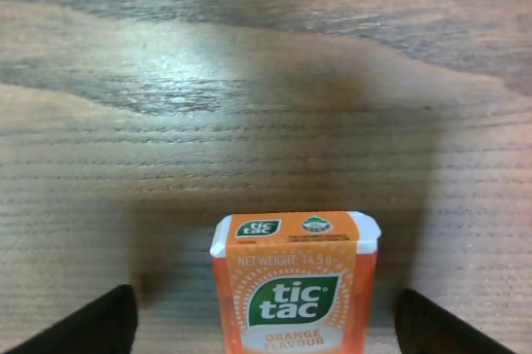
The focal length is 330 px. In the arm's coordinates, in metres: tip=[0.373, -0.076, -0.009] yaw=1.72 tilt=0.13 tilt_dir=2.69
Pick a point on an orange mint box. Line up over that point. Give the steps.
Orange mint box: at (291, 298)
Spot straight below the gripper: (260, 309)
Offset right in the picture ≈ 0.008 m
Offset up in the picture ≈ 0.018 m
Picture right, in the arm's axes = (cos(yaw), sin(yaw)) = (cos(1.72), sin(1.72)) = (-0.149, 0.989)
Picture up, in the arm's axes = (-sin(yaw), cos(yaw)) = (-0.989, -0.149)
Move = offset right × picture right + offset up × picture up = 0.008 × (-0.149, 0.989) + 0.018 × (-0.989, -0.149) = (-0.019, 0.005) m
New position = tip + move = (0.373, -0.076) + (-0.019, 0.005) = (0.354, -0.071) m
Distance to move = √((-0.019)² + 0.005²) = 0.01965 m
Lined up before moving (within 0.02 m)? 0.01965 < 0.02, so yes
